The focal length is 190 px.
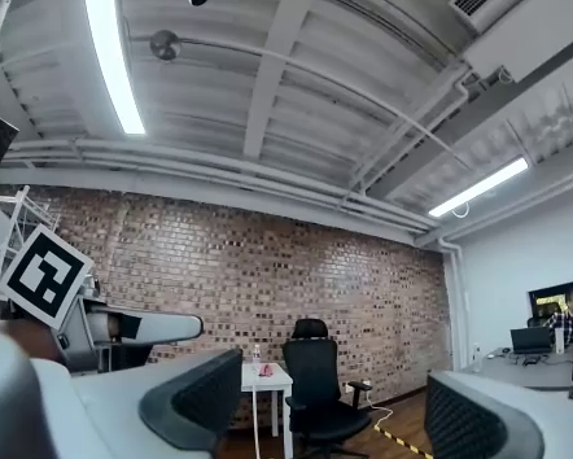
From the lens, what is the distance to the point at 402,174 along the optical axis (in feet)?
6.26

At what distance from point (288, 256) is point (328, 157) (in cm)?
117.9

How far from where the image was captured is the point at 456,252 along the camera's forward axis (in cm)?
232.2

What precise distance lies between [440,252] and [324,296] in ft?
8.40

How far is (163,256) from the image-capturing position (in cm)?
180.6

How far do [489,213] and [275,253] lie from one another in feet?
8.74

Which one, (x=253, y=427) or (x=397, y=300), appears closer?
(x=253, y=427)

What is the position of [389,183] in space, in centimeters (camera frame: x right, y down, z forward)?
(118.9, -58.4, 210.3)

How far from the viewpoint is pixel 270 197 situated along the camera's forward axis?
235.2cm

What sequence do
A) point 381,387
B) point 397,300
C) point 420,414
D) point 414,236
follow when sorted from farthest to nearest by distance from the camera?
1. point 414,236
2. point 397,300
3. point 381,387
4. point 420,414

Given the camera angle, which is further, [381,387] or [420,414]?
[381,387]

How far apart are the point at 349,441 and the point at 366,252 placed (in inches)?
84.36

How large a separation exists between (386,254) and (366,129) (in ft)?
5.48

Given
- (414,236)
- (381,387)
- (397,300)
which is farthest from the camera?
(414,236)

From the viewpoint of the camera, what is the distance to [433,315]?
7.387 feet

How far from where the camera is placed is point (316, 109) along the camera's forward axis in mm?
1641

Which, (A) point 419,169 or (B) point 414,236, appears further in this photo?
(B) point 414,236

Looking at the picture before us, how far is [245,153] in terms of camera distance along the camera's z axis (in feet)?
6.07

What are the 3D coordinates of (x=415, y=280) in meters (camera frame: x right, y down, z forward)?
(1.916, 0.734, 2.429)

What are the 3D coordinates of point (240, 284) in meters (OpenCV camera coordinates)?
(-0.458, 0.521, 1.872)

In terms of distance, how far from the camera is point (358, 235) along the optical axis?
2.47 m

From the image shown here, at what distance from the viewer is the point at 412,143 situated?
135.8 cm

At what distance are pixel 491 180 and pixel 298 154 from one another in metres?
1.98
